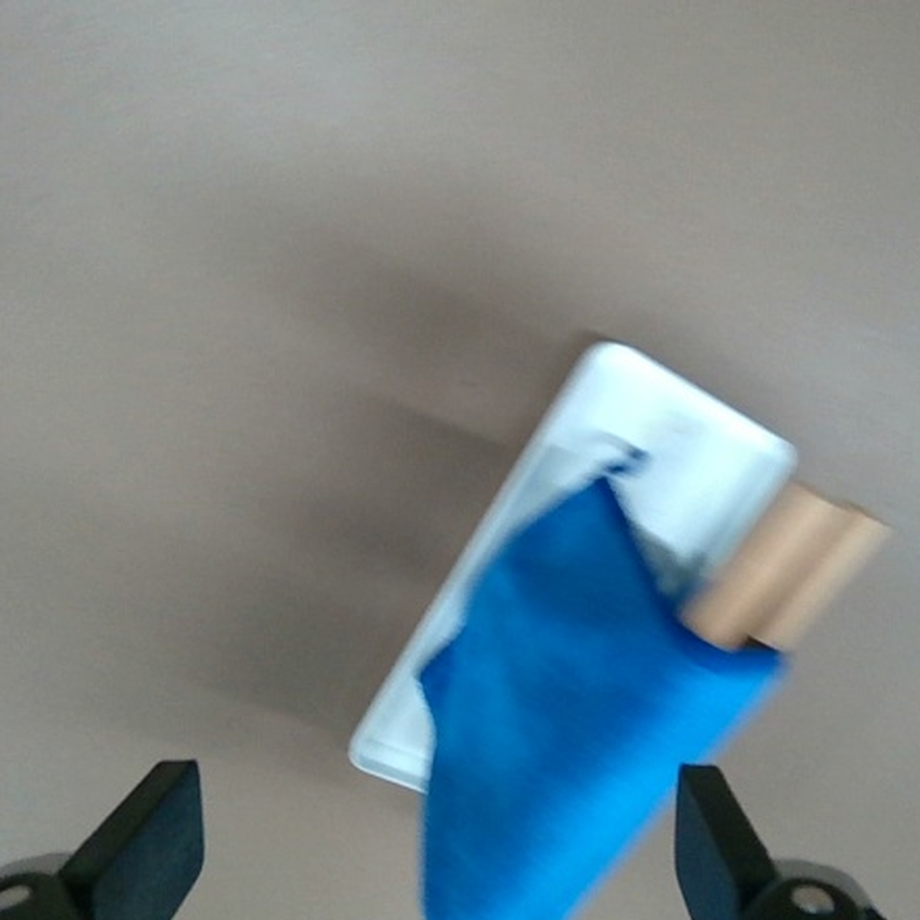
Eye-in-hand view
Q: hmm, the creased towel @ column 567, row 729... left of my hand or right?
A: Right, as far as I can tell.
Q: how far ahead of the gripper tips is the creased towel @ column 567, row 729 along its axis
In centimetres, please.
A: Approx. 10.6 centimetres.
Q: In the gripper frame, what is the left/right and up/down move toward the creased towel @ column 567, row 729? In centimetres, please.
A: Move 3.6 centimetres to the right and 2.2 centimetres down.
